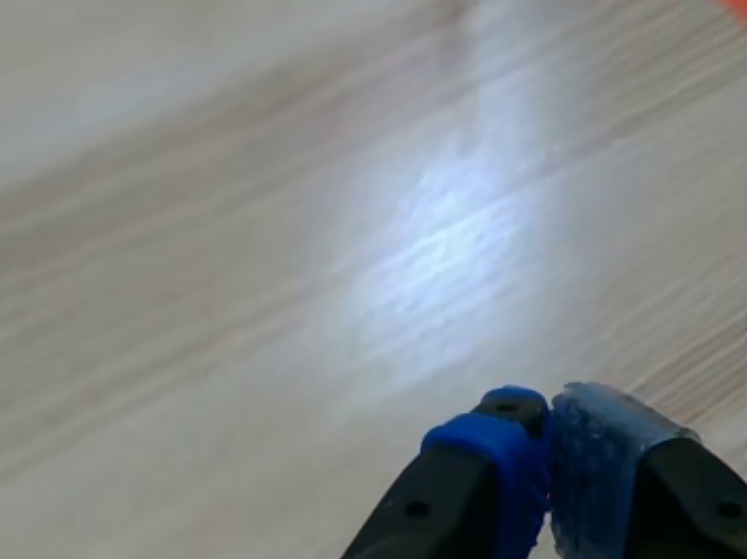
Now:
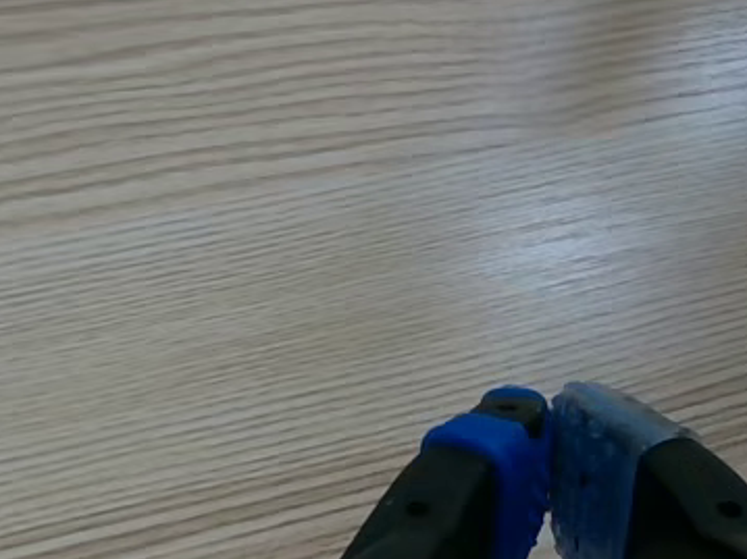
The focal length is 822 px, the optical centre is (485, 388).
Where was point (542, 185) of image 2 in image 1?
[331, 370]
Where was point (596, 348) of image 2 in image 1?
hidden
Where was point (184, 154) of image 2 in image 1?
[13, 460]
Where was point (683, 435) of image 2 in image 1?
on the gripper
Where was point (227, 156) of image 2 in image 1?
[53, 447]
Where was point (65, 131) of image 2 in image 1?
out of view
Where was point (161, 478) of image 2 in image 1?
out of view
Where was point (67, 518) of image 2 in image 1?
out of view
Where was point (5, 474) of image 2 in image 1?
out of view
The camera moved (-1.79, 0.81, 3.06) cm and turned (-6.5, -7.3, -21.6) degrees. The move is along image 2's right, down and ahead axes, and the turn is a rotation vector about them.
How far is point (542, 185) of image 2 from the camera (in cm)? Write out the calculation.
Same point in image 1: (331, 370)
Lens distortion: small
Without the rotation = (331, 370) rotated by (6.5, 7.3, 21.6) degrees = (469, 243)
Parallax in x = 469 - 542 = -73 px
Pixels from centre = 469 - 485 = -16 px
Depth = (focal length × move right - pixels from centre × move ahead) / parallax = (822 × (-1.79) - (-16) × 3.06) / (-73) = (-1471.38 - (-48.96)) / (-73) = -1422.42 / (-73) = 19.5 cm
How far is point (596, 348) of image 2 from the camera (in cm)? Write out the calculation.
Same point in image 1: hidden, so can't triangulate
Estimated depth ≈ 18.4 cm
